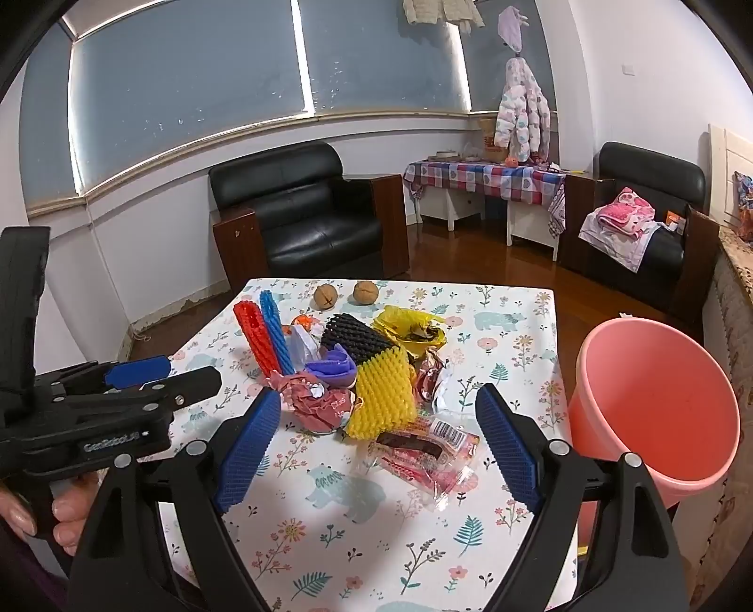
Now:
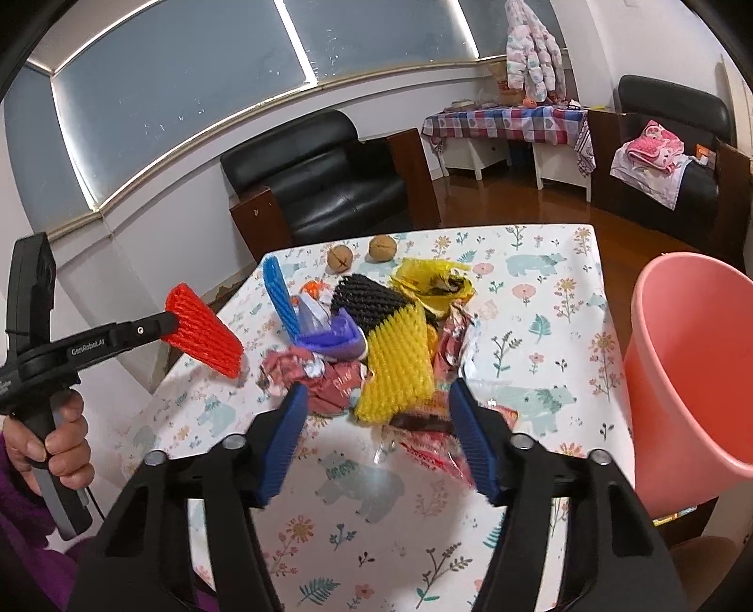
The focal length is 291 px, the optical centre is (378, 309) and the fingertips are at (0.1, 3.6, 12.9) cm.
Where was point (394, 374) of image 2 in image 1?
[382, 401]
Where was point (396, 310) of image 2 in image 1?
[383, 350]
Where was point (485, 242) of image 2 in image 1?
[457, 298]
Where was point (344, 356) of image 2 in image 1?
[339, 383]
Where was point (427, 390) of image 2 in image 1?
[410, 415]
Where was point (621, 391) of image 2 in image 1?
[564, 426]
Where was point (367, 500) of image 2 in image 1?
[354, 505]
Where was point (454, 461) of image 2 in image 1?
[428, 473]
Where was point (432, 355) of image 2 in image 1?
[411, 389]
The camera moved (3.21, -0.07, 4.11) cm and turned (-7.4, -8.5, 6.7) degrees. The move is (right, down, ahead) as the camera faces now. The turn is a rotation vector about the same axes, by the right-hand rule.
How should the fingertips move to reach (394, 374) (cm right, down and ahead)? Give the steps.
Same point in image 1: (382, 401)
Lens distortion: small
Without the rotation = (382, 401) rotated by (7.4, 8.5, -6.7) degrees = (433, 359)
Parallax in x = 433 - 394 = 39 px
Pixels from centre = 433 - 378 = 55 px
Depth = (focal length * move right - pixels from centre * move ahead) / parallax = (291 * 3.21 - 55 * 4.11) / 39 = (934.11 - 226.05) / 39 = 708.06 / 39 = 18.2 cm
Right of the camera = (x - centre x) * depth / focal length = (394 - 378) * 18.2 / 291 = 1.0 cm
Down from the camera = (y - centre y) * depth / focal length = (374 - 309) * 18.2 / 291 = 4.1 cm
From the fingertips = (right, down, depth) - fingertips = (1.0, 4.1, 18.2) - (0.1, 3.6, 12.9) = (0.9, 0.5, 5.3) cm
Between the fingers? no
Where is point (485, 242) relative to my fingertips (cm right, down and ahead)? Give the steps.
Same point in image 1: (457, 298)
Lens distortion: too large to triangulate
Estimated depth ≈ 32.4 cm
Right of the camera ≈ 12.8 cm
Down from the camera ≈ -8.0 cm
From the fingertips = (right, down, depth) - fingertips = (12.8, -8.0, 32.4) - (0.1, 3.6, 12.9) = (12.7, -11.6, 19.5) cm
Between the fingers? no
